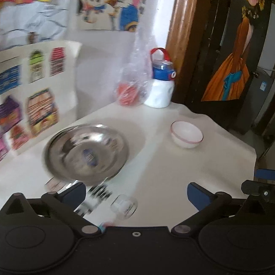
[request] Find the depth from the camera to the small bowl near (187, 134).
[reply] around 41.6 centimetres
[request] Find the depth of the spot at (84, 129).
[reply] around 34.4 centimetres
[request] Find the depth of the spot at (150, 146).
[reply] around 37.7 centimetres
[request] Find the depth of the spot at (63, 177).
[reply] around 24.2 centimetres
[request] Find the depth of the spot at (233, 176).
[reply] around 33.6 centimetres
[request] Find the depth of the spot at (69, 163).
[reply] around 28.7 centimetres
